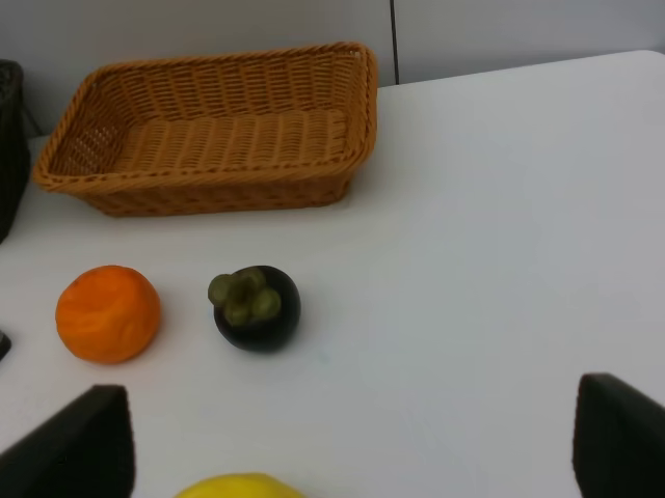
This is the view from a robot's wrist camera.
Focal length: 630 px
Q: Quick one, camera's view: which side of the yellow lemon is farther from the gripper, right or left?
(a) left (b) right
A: (a)
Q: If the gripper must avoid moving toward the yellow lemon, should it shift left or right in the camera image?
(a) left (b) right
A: (b)
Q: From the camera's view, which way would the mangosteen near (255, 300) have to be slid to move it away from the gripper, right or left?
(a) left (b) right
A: (a)
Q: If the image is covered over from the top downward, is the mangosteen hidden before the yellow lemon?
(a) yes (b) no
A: (a)
